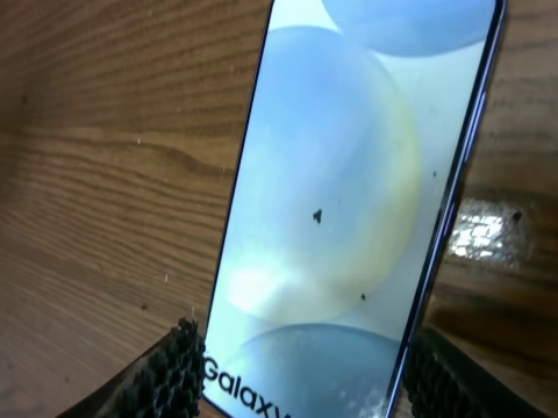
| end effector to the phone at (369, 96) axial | 4.3 centimetres |
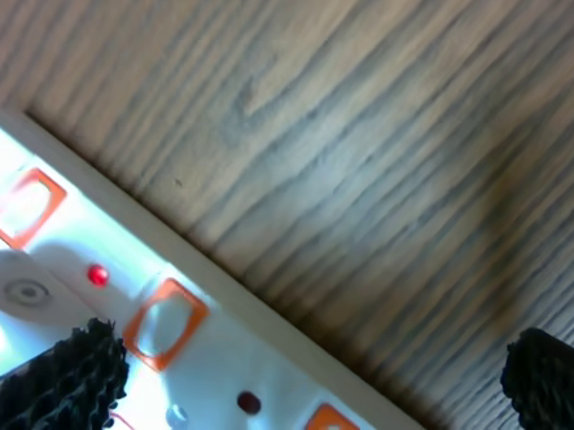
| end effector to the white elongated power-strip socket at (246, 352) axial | 1.2 centimetres |
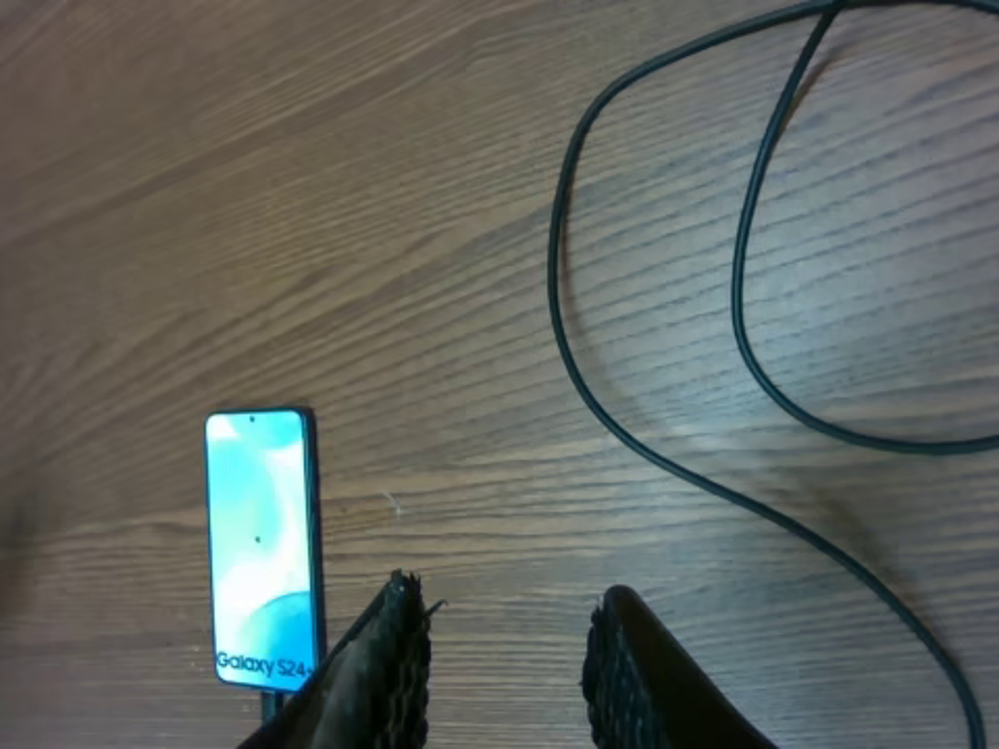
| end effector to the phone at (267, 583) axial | 22.0 centimetres |
